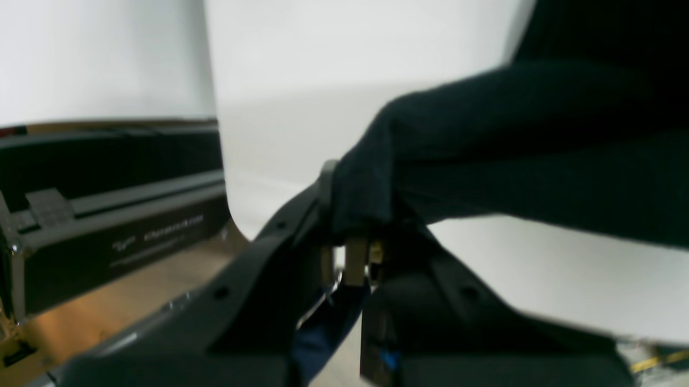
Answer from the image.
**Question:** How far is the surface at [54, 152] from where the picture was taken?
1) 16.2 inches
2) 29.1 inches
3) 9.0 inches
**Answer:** 2)

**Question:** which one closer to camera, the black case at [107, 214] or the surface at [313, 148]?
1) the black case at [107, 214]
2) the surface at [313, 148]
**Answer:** 2)

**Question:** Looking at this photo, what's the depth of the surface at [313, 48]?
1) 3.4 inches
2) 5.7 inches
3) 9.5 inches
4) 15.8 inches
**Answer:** 3)

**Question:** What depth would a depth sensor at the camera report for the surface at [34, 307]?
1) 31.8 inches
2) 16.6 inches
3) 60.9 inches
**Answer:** 1)

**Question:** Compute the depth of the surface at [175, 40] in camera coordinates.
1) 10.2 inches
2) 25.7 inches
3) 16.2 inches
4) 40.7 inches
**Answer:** 3)

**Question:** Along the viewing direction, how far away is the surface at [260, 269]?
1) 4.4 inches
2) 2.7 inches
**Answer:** 2)

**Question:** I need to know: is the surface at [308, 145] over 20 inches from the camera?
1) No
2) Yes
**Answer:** 1)

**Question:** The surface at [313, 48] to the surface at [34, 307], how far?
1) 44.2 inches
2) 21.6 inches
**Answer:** 1)

